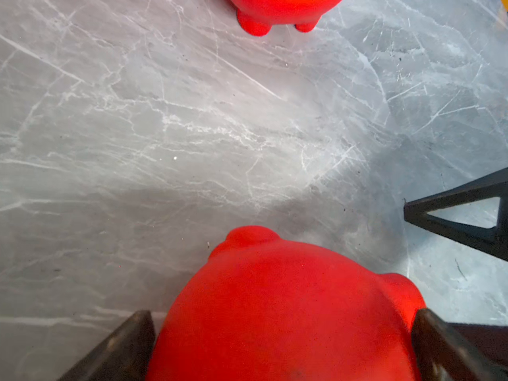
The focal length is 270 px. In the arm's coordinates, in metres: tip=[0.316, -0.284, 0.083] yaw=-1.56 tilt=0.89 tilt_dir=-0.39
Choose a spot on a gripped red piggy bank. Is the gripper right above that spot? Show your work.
Gripped red piggy bank: at (283, 335)
Where the gripper would land: (285, 324)
Gap right in the picture ≈ -0.011 m
Gap up in the picture ≈ 0.002 m
Picture right, in the arm's axes = (cos(yaw), sin(yaw)) = (cos(-1.56), sin(-1.56)) = (0.011, -1.000)
Picture up, in the arm's axes = (-sin(yaw), cos(yaw)) = (1.000, 0.011)
Move = gap right × picture right + gap up × picture up = -0.011 × (0.011, -1.000) + 0.002 × (1.000, 0.011) = (0.002, 0.011) m
New position = tip + move = (0.316, -0.284) + (0.002, 0.011) = (0.318, -0.273) m
Length of the move = √(0.002² + 0.011²) = 0.011 m
Lined up (within 0.02 m)? 0.011 < 0.02, so yes
